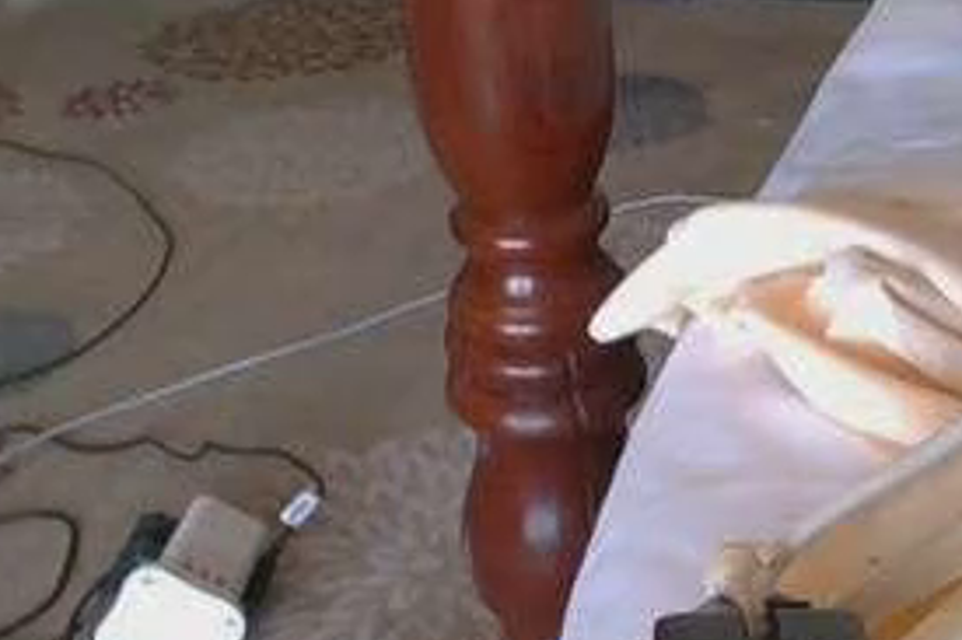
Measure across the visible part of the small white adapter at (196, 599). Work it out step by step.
Physical size ≈ 9.4 cm
Endpoints: (140, 567), (243, 627)
Size in pixels = √((243 - 140)² + (627 - 567)²) = 119 px
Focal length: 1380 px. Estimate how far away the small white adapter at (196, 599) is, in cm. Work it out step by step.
Distance = focal length × physical size / size in pixels = 1380 × 9.4 / 119 = 109.0 cm
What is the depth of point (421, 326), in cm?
168.1
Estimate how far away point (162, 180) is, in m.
2.109
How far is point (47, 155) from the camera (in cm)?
221.2
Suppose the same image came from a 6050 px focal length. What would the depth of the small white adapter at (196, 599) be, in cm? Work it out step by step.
Distance = focal length × physical size / size in pixels = 6050 × 9.4 / 119 = 477.9 cm
